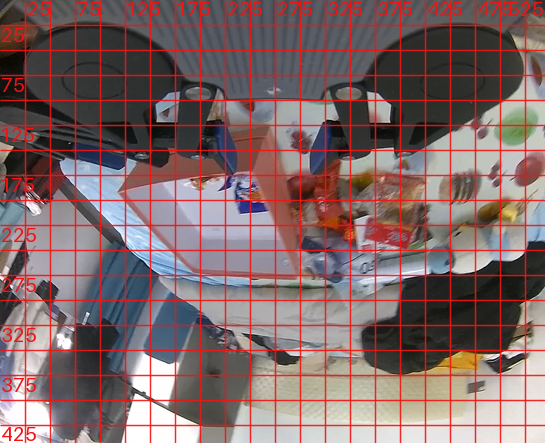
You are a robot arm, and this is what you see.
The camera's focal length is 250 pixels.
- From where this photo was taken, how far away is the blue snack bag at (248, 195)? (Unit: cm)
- 54.3 centimeters.
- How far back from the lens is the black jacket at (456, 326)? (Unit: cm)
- 57.5 centimeters.
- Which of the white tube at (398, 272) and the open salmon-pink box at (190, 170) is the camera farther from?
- The white tube.
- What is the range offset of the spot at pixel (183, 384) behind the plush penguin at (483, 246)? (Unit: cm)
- 132.1 centimeters.
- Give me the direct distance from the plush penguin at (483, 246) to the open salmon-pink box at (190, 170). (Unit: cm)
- 60.4 centimeters.
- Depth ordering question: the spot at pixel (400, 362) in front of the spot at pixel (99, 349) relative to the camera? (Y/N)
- Y.
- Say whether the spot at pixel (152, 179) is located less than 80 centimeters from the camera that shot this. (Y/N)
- Y.
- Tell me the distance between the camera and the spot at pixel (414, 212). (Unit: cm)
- 47.6 centimeters.
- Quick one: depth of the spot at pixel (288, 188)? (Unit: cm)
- 52.7 centimeters.
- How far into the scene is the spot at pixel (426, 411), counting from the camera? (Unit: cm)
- 125.8 centimeters.
